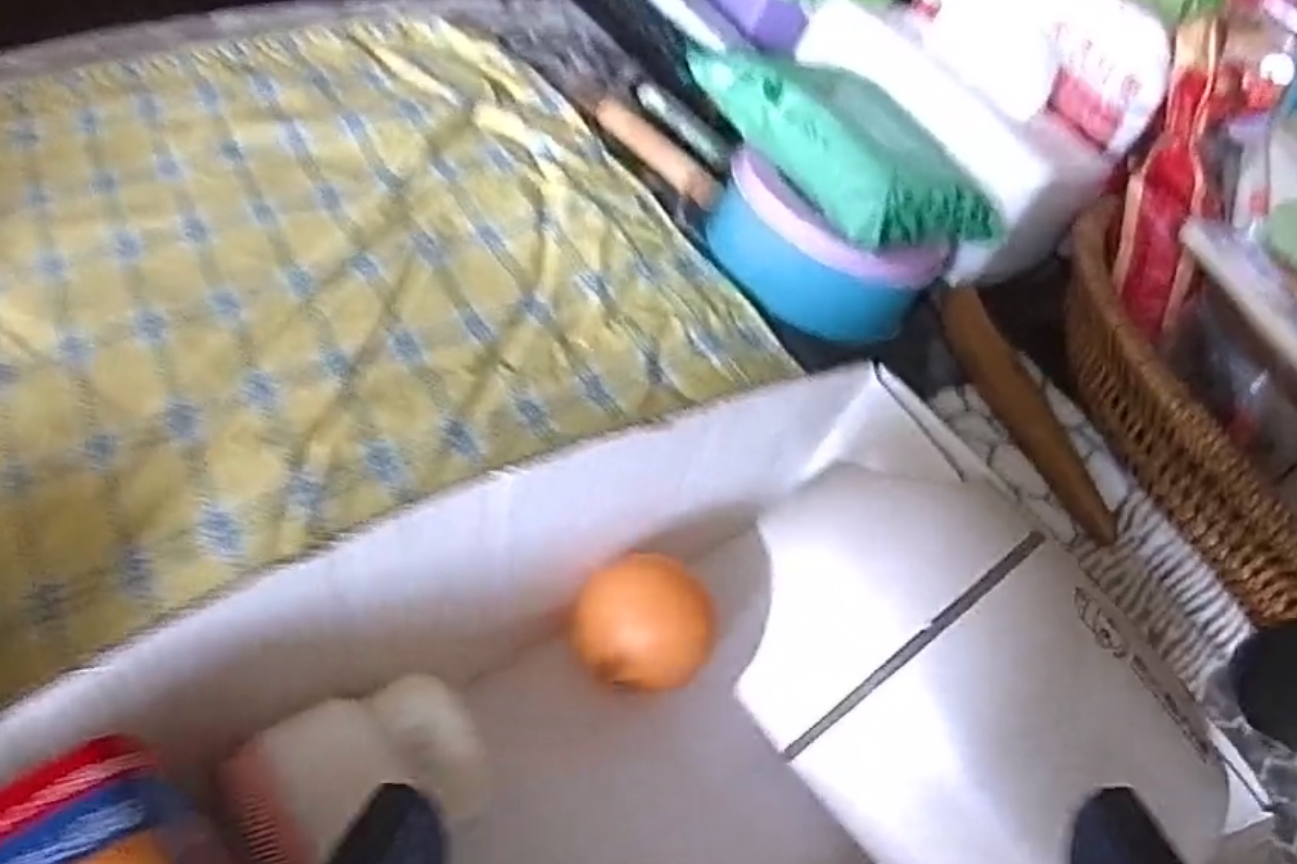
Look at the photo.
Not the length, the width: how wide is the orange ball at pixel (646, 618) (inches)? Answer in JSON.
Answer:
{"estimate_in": 1.6}
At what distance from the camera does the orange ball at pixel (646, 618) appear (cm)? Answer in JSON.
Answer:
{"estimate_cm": 25.2}
